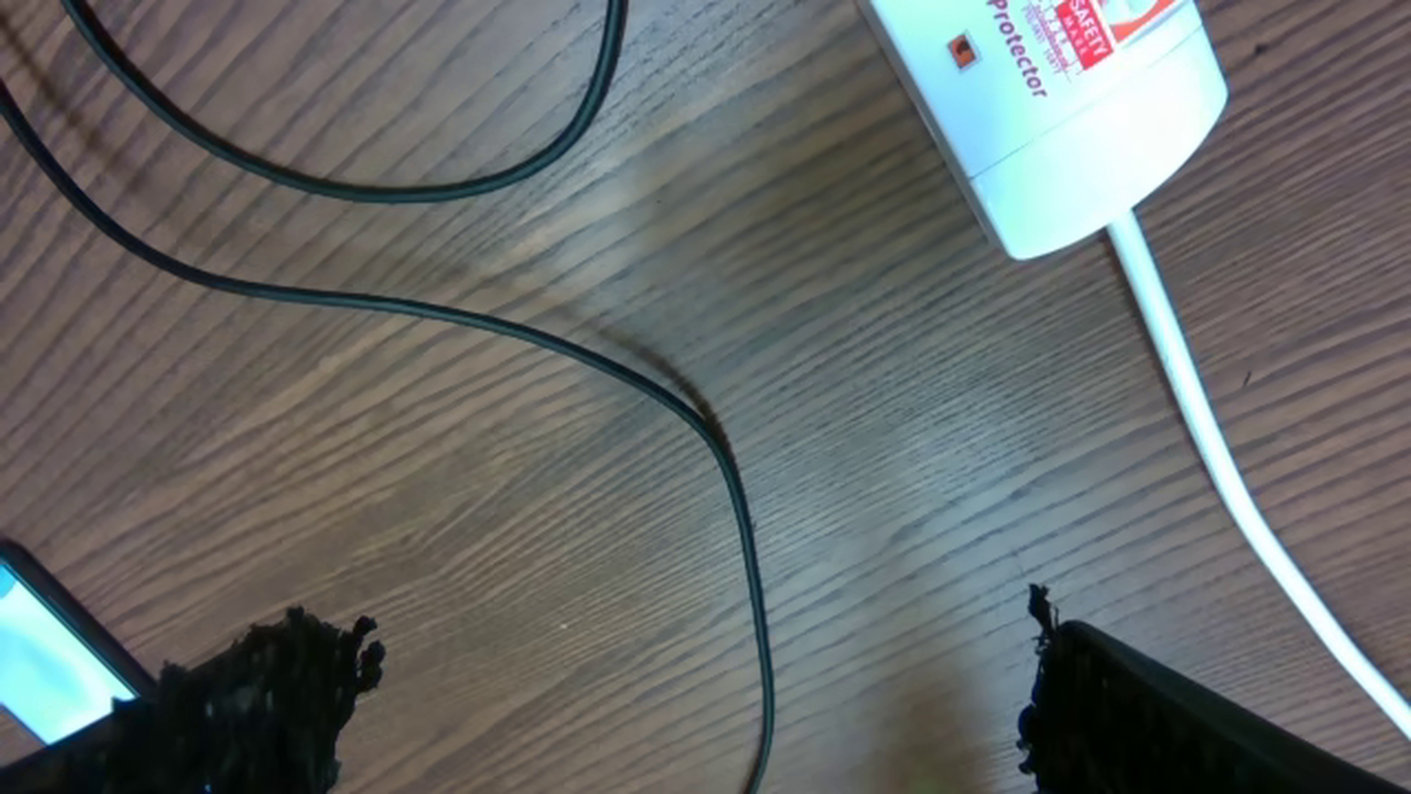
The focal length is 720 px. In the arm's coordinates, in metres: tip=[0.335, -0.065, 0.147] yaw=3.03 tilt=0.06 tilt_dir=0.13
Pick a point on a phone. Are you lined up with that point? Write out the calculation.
Phone: pixel (71, 671)
Going straight down, the gripper lands at: (729, 297)
Gap right in the image ≈ -0.295 m
Gap up in the image ≈ -0.184 m
Image right, in the arm's axes = (cos(yaw), sin(yaw)) = (cos(3.03), sin(3.03)) = (-0.994, 0.111)
Image up, in the arm's axes = (-sin(yaw), cos(yaw)) = (-0.111, -0.994)
Move = gap right × image right + gap up × image up = -0.295 × (-0.994, 0.111) + (-0.184) × (-0.111, -0.994) = (0.314, 0.150) m
Goal = tip + move = (0.335, -0.065) + (0.314, 0.150) = (0.649, 0.085) m
Length of the move = √(0.314² + 0.150²) = 0.348 m
Lined up (within 0.02 m)? 0.348 ≥ 0.02, so no
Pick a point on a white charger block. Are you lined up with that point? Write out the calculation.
White charger block: pixel (1070, 91)
Going straight down, the gripper lands at: (729, 297)
Gap right in the image ≈ 0.084 m
Gap up in the image ≈ 0.065 m
Image right, in the arm's axes = (cos(yaw), sin(yaw)) = (cos(3.03), sin(3.03)) = (-0.994, 0.111)
Image up, in the arm's axes = (-sin(yaw), cos(yaw)) = (-0.111, -0.994)
Move = gap right × image right + gap up × image up = 0.084 × (-0.994, 0.111) + 0.065 × (-0.111, -0.994) = (-0.091, -0.055) m
Goal = tip + move = (0.335, -0.065) + (-0.091, -0.055) = (0.244, -0.120) m
Length of the move = √((-0.091)² + (-0.055)²) = 0.106 m
Lined up (within 0.02 m)? 0.106 ≥ 0.02, so no
